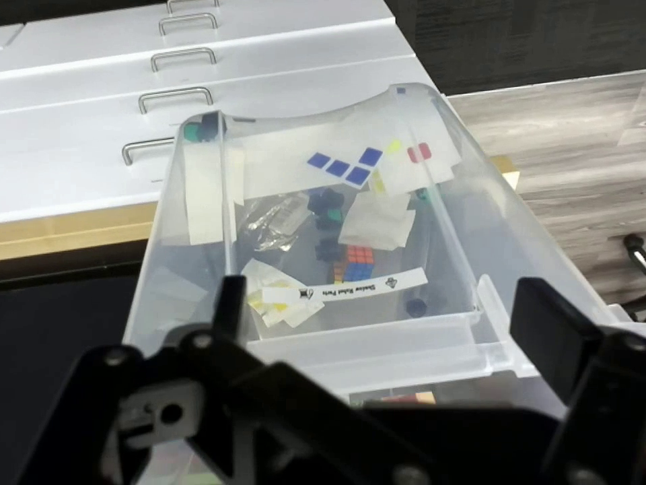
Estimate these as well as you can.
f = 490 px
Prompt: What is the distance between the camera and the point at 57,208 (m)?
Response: 0.58

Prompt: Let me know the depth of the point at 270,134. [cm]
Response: 42

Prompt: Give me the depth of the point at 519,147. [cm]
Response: 167

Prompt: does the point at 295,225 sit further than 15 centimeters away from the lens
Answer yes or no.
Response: Yes.

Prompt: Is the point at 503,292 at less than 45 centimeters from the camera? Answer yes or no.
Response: Yes.

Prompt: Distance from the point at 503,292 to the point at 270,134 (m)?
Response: 0.24

